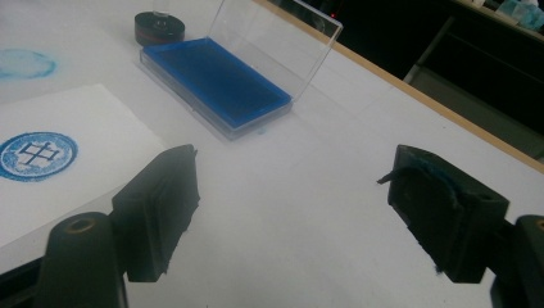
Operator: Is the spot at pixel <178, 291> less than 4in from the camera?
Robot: no
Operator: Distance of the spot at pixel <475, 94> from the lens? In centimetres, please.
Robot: That's 149.1cm.
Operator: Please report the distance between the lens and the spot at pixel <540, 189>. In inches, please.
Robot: Estimated at 13.2in.
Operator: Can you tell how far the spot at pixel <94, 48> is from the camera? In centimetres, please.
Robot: It's 27.5cm away.
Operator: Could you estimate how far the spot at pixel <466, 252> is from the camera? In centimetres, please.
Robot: Roughly 6.6cm from the viewpoint.
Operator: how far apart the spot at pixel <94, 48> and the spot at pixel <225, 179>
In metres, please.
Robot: My estimate is 0.200m.
